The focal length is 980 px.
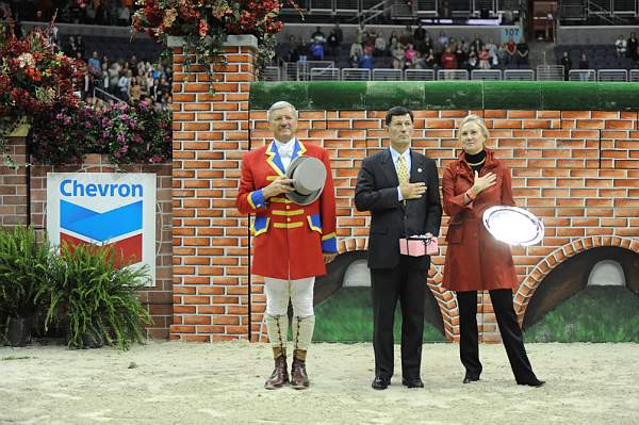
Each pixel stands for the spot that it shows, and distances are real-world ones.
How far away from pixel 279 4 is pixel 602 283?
3546 millimetres

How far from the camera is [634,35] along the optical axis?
26.9 m

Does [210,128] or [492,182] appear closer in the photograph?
[492,182]

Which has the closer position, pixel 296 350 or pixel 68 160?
pixel 296 350

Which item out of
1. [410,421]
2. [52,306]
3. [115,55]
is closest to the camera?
[410,421]

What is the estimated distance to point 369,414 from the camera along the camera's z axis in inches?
207

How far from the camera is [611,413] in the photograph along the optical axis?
5285 mm

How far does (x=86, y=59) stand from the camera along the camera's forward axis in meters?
24.3

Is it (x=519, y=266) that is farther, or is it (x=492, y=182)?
(x=519, y=266)

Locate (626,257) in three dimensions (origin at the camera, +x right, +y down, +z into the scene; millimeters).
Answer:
(2520, 367, 8062)

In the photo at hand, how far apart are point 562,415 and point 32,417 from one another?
2799mm

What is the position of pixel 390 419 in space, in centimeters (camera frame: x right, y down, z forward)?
(37, 108, 514)

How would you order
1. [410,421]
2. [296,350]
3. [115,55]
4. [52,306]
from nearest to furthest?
[410,421] → [296,350] → [52,306] → [115,55]

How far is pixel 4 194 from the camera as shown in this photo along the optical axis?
8.35m

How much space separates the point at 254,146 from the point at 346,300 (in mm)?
1477

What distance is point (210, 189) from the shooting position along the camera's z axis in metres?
8.06

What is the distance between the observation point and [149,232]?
27.1 ft

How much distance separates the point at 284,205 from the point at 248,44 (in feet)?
7.48

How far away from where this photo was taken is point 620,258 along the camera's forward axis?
8.07 m

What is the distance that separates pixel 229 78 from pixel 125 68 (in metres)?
15.6

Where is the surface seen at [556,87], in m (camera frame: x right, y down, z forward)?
(1.93, -1.01, 8.00)

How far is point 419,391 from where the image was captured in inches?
235

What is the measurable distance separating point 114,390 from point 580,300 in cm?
399
